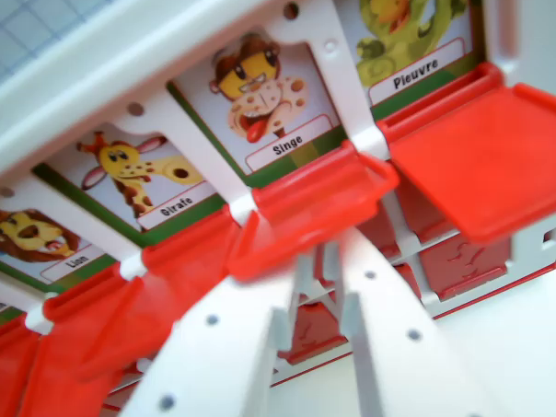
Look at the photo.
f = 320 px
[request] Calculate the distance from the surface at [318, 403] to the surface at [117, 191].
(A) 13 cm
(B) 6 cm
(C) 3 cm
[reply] (A)
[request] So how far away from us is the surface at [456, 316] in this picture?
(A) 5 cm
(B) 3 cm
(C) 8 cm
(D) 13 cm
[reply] (D)
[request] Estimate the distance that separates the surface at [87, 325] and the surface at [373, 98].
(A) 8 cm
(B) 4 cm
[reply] (A)
